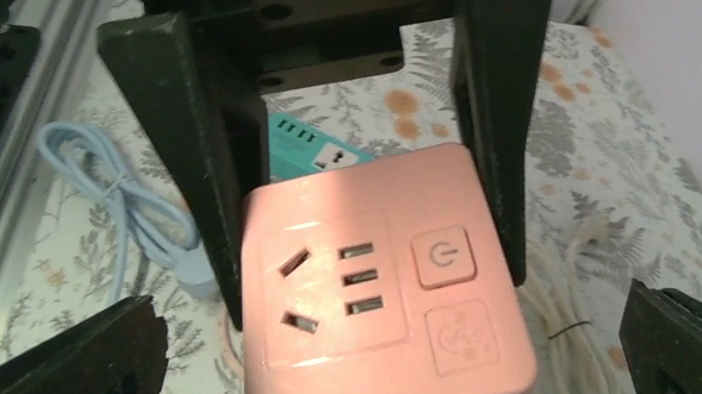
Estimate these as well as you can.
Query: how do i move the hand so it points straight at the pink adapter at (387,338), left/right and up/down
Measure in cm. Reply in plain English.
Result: Shift 0.4 cm to the left and 0.9 cm down.
